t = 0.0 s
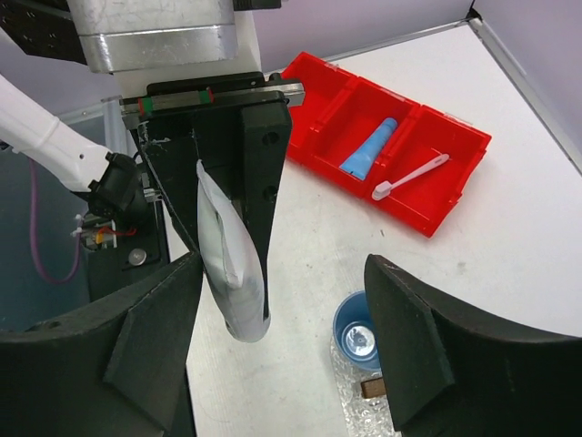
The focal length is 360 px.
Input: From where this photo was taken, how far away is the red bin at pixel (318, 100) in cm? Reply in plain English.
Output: About 69.0 centimetres from the camera.
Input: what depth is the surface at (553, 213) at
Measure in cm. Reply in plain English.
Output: 57.1 centimetres from the camera.
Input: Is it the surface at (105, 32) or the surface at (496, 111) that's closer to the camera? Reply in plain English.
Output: The surface at (105, 32) is the nearer one.
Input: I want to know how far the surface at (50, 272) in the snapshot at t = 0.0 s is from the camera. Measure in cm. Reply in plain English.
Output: 59.8 centimetres, roughly.
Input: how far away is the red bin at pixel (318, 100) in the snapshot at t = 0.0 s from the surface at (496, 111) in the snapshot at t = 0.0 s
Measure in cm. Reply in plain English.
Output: I get 33.2 centimetres.
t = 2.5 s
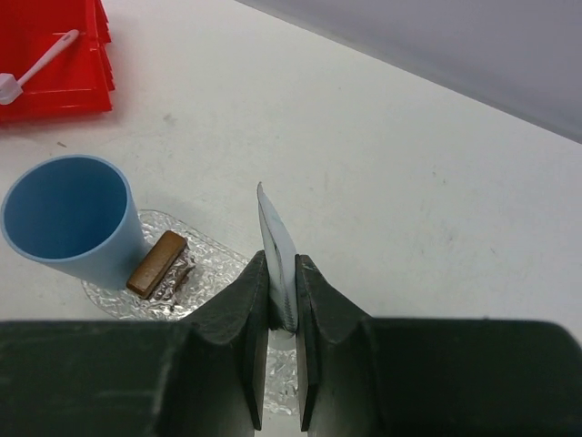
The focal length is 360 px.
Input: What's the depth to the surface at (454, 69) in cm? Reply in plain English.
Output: It's roughly 56.6 centimetres from the lens.
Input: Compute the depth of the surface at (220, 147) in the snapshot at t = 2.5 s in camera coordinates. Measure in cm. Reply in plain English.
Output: Maybe 45.0 centimetres.
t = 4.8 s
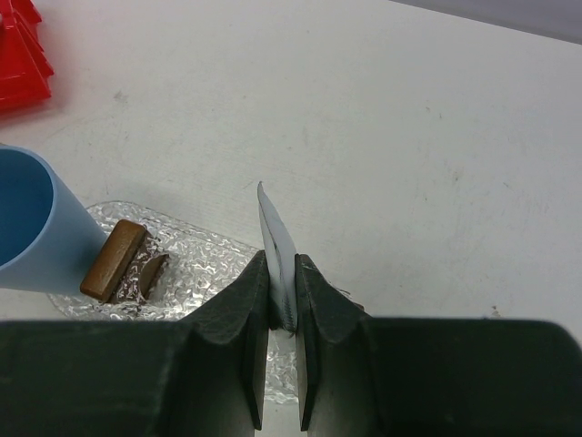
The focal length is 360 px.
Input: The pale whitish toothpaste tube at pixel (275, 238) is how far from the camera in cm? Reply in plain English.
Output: Looks like 11.6 centimetres.
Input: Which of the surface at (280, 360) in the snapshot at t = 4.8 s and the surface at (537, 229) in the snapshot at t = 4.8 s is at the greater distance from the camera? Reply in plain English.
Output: The surface at (537, 229) in the snapshot at t = 4.8 s is farther.
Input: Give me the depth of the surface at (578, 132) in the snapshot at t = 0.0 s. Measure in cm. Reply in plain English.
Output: I'd estimate 61.9 centimetres.
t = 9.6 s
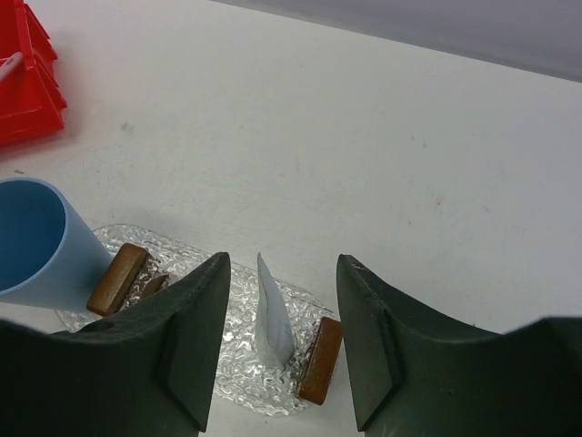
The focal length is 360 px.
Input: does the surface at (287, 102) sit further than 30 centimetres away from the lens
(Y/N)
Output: Y
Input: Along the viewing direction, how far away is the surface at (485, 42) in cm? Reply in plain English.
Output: The surface at (485, 42) sits about 52.5 centimetres away.
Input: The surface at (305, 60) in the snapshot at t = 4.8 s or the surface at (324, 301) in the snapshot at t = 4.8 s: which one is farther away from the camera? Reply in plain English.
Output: The surface at (305, 60) in the snapshot at t = 4.8 s.
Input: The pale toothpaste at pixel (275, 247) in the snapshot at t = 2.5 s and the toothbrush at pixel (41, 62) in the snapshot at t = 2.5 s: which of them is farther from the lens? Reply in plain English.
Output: the toothbrush
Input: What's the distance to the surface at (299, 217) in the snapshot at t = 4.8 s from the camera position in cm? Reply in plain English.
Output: The surface at (299, 217) in the snapshot at t = 4.8 s sits about 35.7 centimetres away.
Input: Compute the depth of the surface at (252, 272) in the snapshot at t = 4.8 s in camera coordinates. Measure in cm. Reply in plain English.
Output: 11.7 centimetres from the camera.
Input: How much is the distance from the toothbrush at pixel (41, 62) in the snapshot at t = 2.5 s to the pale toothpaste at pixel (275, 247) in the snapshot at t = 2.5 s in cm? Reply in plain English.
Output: I'd say 46.9 centimetres.
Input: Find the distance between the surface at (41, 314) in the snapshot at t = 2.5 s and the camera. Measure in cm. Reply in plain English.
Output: Close to 34.2 centimetres.
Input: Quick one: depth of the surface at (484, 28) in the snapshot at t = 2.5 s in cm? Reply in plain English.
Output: I'd say 49.9 centimetres.
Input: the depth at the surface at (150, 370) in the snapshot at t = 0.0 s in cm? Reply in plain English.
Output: Maybe 9.3 centimetres.
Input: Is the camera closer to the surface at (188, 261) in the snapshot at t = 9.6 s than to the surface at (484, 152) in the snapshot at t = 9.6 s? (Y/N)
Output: Y
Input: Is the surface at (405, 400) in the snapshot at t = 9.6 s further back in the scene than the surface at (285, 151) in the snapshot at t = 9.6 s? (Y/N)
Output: N
